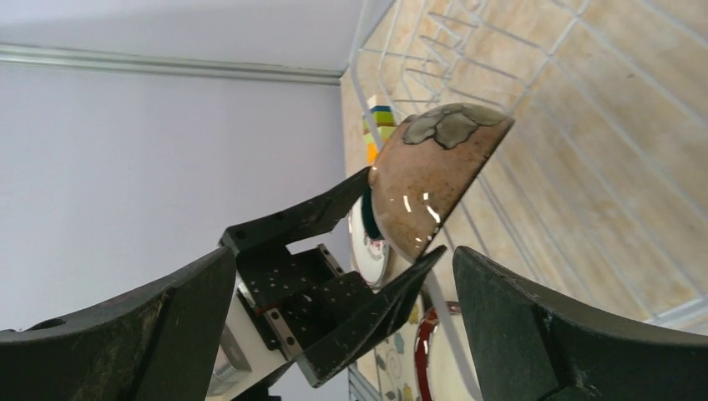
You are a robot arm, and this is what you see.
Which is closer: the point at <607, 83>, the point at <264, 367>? Going with the point at <264, 367>.
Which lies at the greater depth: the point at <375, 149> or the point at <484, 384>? The point at <375, 149> is more distant.
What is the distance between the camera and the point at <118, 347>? Looks like 72 mm.
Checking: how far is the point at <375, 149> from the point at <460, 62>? Roughly 219 mm.
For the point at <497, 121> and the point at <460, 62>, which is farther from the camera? It would be the point at <460, 62>.
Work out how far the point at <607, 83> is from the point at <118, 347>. Looks like 327 mm.
